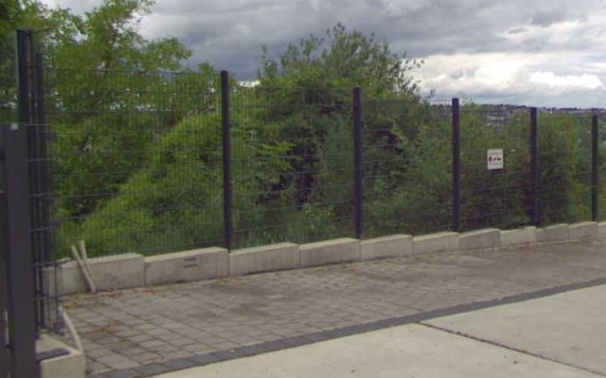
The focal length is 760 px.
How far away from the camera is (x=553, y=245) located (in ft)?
38.3

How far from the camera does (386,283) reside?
8190mm

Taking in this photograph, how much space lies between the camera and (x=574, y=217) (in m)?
14.0

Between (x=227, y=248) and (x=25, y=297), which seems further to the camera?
(x=227, y=248)

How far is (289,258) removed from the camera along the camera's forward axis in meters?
9.20

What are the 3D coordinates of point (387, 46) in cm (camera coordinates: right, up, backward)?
(255, 413, -2246)

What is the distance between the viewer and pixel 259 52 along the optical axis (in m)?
14.6

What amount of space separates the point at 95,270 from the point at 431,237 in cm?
491

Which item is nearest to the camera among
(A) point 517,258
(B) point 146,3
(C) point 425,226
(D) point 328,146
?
(A) point 517,258

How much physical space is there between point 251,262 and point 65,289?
7.01 ft

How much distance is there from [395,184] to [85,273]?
7.31 metres

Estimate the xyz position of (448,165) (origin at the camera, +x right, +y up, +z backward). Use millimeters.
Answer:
(2501, 378, -12739)

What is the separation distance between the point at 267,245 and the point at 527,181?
582 centimetres

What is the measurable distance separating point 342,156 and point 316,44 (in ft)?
44.4

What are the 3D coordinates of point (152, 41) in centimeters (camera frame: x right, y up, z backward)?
(-449, 430, -2336)

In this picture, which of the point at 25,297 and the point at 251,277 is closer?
the point at 25,297

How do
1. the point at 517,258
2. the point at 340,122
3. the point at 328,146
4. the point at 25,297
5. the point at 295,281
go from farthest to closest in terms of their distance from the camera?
the point at 340,122 > the point at 328,146 > the point at 517,258 > the point at 295,281 > the point at 25,297

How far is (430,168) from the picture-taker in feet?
39.0

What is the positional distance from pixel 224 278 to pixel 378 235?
103 inches

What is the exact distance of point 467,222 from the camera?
12.3 metres

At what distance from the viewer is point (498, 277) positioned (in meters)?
8.58

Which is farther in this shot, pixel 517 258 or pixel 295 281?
pixel 517 258

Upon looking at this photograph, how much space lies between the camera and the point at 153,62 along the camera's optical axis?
66.5 ft
